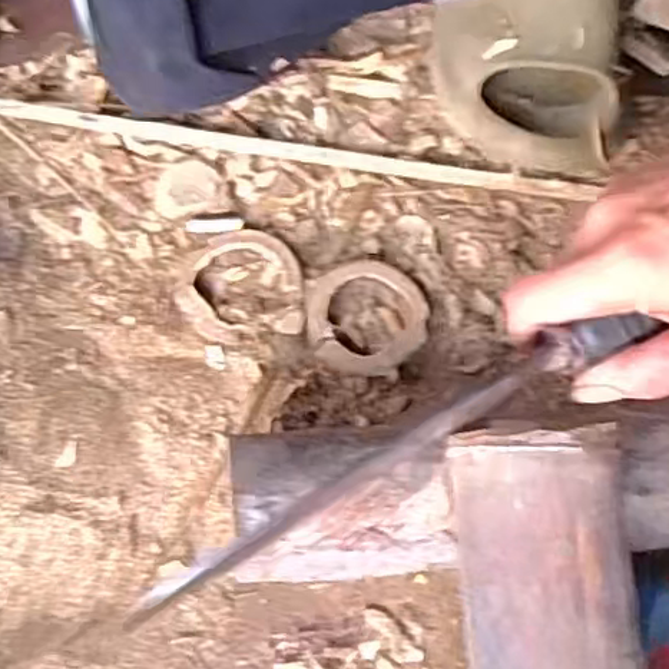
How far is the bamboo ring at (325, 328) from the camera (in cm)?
47.6
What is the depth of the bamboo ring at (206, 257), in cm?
48.0
